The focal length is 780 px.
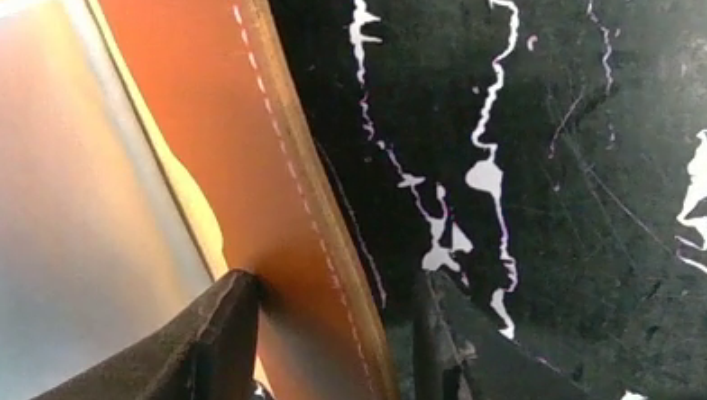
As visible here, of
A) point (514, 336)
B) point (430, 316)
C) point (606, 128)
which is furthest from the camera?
point (514, 336)

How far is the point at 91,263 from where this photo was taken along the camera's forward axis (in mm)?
160

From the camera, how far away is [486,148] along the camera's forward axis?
14.9 cm

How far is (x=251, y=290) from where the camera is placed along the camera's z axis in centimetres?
14.1

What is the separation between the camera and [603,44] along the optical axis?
0.134 meters

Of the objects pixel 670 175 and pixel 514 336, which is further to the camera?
pixel 514 336

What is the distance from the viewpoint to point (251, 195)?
5.43 inches

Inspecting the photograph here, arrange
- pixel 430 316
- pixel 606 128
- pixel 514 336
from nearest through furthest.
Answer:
pixel 430 316 → pixel 606 128 → pixel 514 336

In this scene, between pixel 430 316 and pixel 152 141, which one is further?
pixel 152 141

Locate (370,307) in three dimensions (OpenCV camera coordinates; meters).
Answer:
(0.003, 0.018, 0.130)

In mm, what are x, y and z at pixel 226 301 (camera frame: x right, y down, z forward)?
(-20, 16, 124)

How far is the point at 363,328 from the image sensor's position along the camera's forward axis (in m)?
0.129

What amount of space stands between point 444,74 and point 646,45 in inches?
1.41

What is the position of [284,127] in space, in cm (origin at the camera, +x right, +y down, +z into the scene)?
(-1.1, -1.1, 12.2)

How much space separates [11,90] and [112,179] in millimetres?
25

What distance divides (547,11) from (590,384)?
0.081 metres

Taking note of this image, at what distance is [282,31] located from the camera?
5.93 inches

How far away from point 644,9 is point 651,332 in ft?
0.214

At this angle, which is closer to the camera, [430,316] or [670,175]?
[430,316]

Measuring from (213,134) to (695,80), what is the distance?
84 millimetres

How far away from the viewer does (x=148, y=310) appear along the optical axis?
16.7cm

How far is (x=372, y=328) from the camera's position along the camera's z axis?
12.9 centimetres

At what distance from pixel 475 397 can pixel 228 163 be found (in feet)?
0.240
